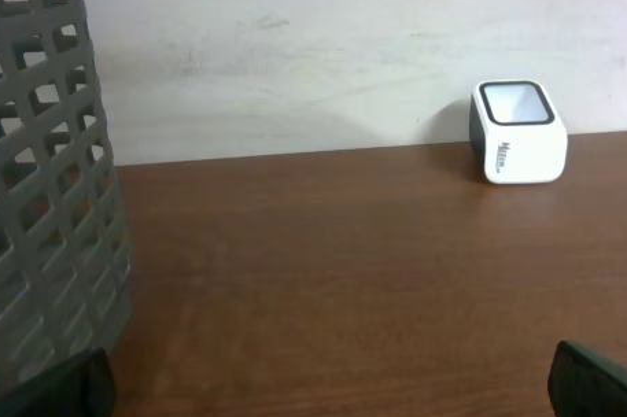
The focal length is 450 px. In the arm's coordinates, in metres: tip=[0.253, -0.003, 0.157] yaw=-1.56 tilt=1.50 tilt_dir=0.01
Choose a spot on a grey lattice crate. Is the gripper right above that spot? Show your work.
Grey lattice crate: pixel (14, 248)
Going straight down, the gripper lands: below the picture
Offset right in the picture ~ -0.160 m
Offset up in the picture ~ 0.114 m
Picture right, in the arm's axes = (cos(yaw), sin(yaw)) = (cos(-1.56), sin(-1.56)) = (0.011, -1.000)
Picture up, in the arm's axes = (-sin(yaw), cos(yaw)) = (1.000, 0.011)
Move = offset right * picture right + offset up * picture up = -0.160 * (0.011, -1.000) + 0.114 * (1.000, 0.011) = (0.112, 0.161) m
Target = tip + move = (0.253, -0.003) + (0.112, 0.161) = (0.365, 0.158) m
Distance to move = sqrt(0.112**2 + 0.161**2) = 0.196 m
Lined up (within 0.02 m)? 0.196 >= 0.02, so no
